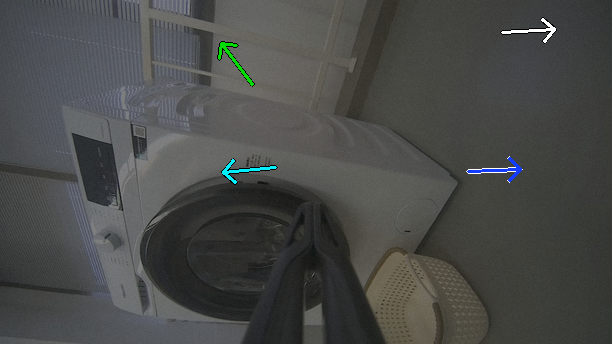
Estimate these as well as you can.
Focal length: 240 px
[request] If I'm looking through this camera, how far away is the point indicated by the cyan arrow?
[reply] ~448 mm
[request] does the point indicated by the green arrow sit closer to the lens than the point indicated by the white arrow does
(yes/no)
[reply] no
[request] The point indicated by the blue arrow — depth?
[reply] ~412 mm
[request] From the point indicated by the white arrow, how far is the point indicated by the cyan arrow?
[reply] ~637 mm
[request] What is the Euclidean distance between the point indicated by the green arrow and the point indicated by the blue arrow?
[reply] ~1163 mm
